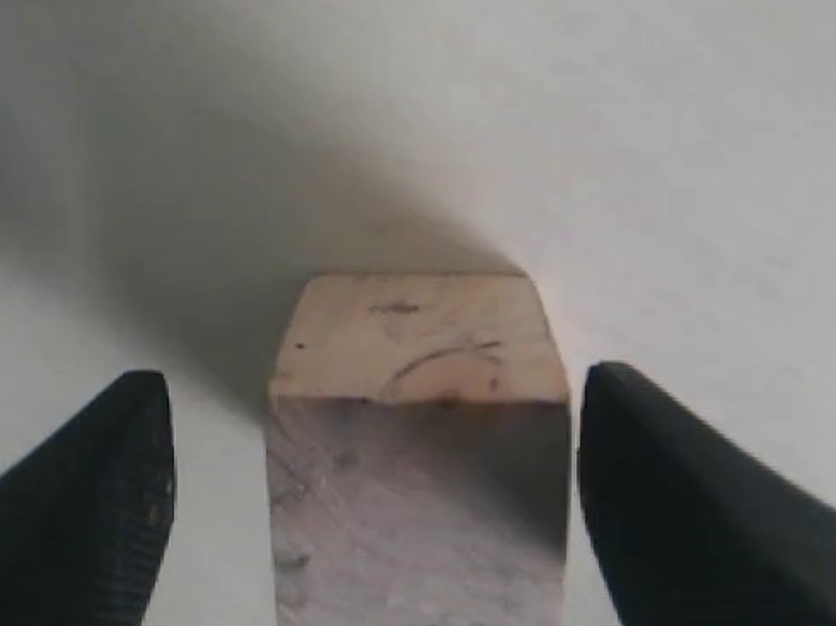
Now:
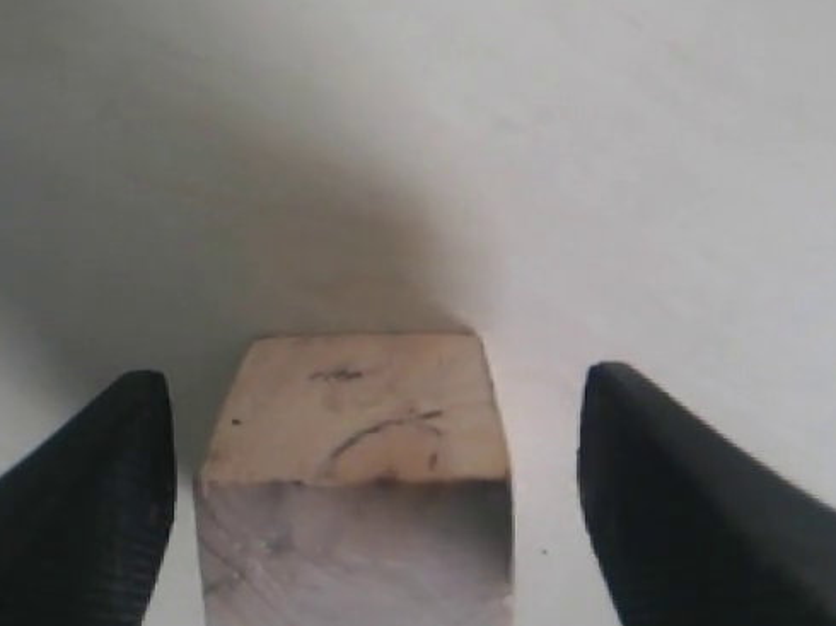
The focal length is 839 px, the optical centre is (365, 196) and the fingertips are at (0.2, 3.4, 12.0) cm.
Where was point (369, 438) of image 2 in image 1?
[431, 363]
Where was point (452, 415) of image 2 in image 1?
[510, 345]
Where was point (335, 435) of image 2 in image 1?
[397, 360]
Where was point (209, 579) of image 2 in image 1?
[275, 491]
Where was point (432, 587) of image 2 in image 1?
[490, 505]
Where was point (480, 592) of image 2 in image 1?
[537, 511]
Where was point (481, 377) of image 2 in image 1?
[536, 313]
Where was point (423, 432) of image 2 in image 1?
[483, 359]
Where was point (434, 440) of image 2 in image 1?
[493, 367]
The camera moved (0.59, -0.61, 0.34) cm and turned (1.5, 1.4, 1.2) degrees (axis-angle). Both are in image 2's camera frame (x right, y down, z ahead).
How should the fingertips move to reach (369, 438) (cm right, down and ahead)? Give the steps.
Same point in image 1: (431, 363)
Lens distortion: small
Without the rotation = (431, 363) rotated by (-1.5, -1.4, -1.2) degrees = (414, 384)
Shift in y = 384 - 438 = -54 px
Pixels from centre = 384 - 196 = 188 px
Depth = (focal length * move down - pixels from centre * move ahead) / shift = (839 * (-0.61) - 188 * 0.34) / (-54) = (-511.79 - 63.92) / (-54) = -575.71 / (-54) = 10.7 cm
Right of the camera = (x - centre x) * depth / focal length = (369 - 365) * 10.7 / 839 = 0.1 cm
Down from the camera = (y - centre y) * depth / focal length = (438 - 196) * 10.7 / 839 = 3.1 cm
Offset = (right, down, depth) - fingertips = (0.1, 3.1, 10.7) - (0.2, 3.4, 12.0) = (-0.1, -0.3, -1.3) cm
Is that point where the fingertips would close? yes
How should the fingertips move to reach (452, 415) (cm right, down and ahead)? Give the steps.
Same point in image 1: (510, 345)
Lens distortion: small
Without the rotation = (510, 345) rotated by (-1.5, -1.4, -1.2) degrees = (493, 364)
Shift in y = 364 - 415 = -51 px
Pixels from centre = 364 - 196 = 168 px
Depth = (focal length * move down - pixels from centre * move ahead) / shift = (839 * (-0.61) - 168 * 0.34) / (-51) = (-511.79 - 57.12) / (-51) = -568.91 / (-51) = 11.2 cm
Right of the camera = (x - centre x) * depth / focal length = (452 - 365) * 11.2 / 839 = 1.2 cm
Down from the camera = (y - centre y) * depth / focal length = (415 - 196) * 11.2 / 839 = 2.9 cm
Offset = (right, down, depth) - fingertips = (1.2, 2.9, 11.2) - (0.2, 3.4, 12.0) = (1.0, -0.5, -0.8) cm
Is that point where the fingertips would close? yes
